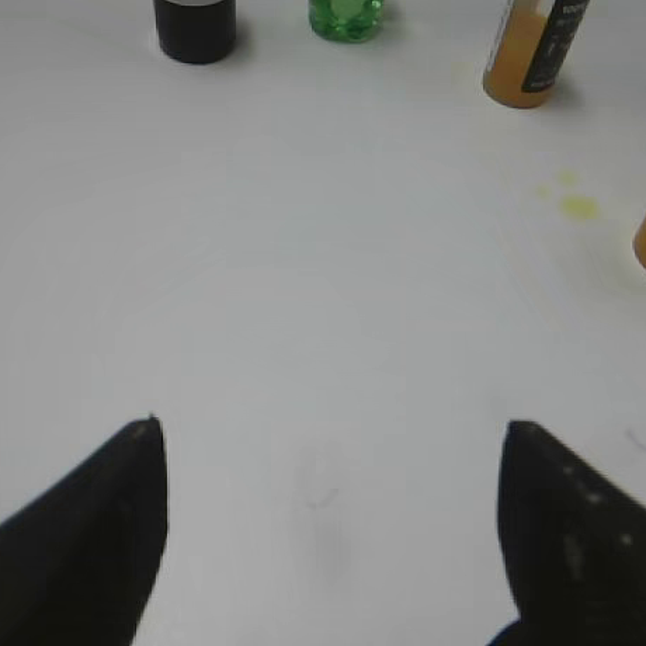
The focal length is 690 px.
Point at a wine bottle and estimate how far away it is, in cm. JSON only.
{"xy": [193, 0], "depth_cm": 46.6}
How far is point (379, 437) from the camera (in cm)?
33.6
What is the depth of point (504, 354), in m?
0.365
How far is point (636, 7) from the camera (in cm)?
56.1
